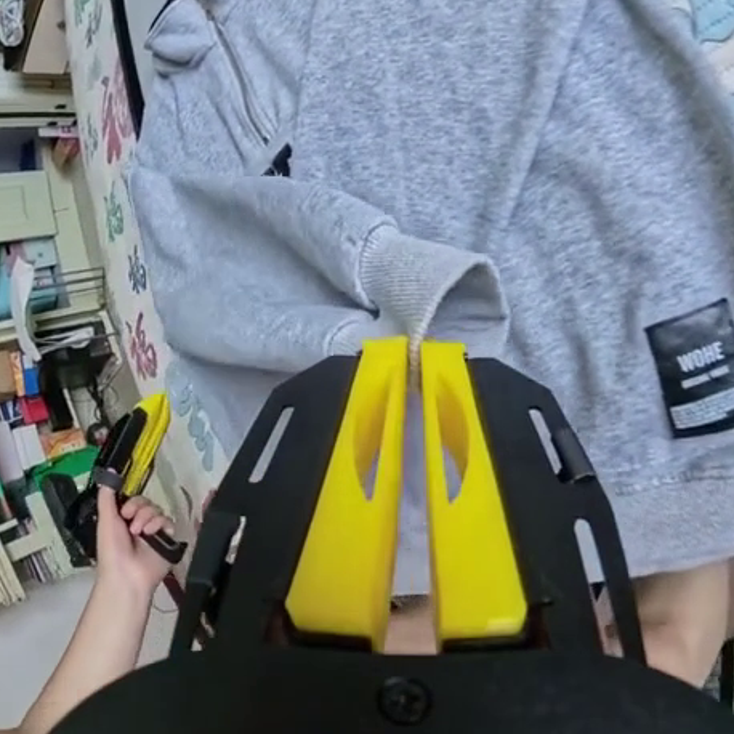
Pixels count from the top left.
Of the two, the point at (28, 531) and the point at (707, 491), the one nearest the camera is the point at (707, 491).
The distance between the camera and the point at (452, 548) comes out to 6.9 centimeters.
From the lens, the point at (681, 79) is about 18.5 centimeters away.
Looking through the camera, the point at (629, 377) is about 24.2 centimeters away.
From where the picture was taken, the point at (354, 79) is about 31.5 centimeters away.
